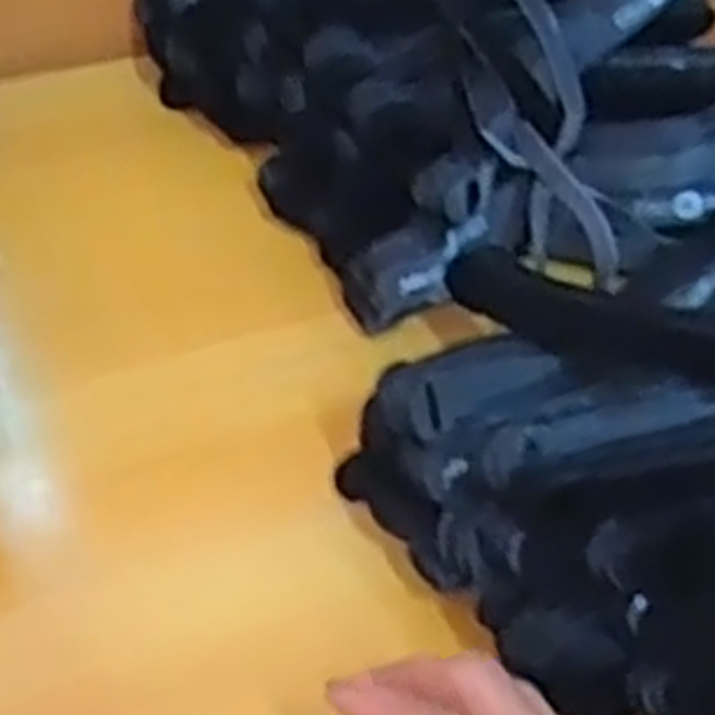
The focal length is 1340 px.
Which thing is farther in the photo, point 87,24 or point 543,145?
point 87,24

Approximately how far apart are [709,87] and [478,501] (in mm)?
220

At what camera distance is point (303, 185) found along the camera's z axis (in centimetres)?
62.5

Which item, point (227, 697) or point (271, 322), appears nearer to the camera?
point (227, 697)

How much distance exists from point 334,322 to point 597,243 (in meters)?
0.13

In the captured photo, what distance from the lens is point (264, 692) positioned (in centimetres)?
50.7

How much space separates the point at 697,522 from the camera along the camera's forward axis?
46.9 centimetres

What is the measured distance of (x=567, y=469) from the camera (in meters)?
0.47

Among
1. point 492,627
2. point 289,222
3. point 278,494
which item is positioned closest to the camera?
point 492,627

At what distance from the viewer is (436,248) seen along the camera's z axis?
1.856 ft

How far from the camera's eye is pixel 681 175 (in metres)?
0.59

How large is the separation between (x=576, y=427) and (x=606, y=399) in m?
0.04

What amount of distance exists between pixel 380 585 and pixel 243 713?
0.237 ft

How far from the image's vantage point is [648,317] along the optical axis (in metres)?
0.50

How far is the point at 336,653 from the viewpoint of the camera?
1.679 ft

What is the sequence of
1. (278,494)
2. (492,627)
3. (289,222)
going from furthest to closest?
(289,222)
(278,494)
(492,627)

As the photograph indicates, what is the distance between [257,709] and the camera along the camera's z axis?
0.50 meters

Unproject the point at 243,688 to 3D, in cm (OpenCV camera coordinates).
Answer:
(-4.3, 12.5, 51.1)

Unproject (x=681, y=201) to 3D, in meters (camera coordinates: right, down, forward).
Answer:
(0.146, -0.071, 0.605)

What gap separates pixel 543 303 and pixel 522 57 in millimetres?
125

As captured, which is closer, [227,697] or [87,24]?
[227,697]

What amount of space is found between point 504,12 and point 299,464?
21.7 centimetres

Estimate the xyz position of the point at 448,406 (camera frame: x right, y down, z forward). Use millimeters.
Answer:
(37, 20, 543)
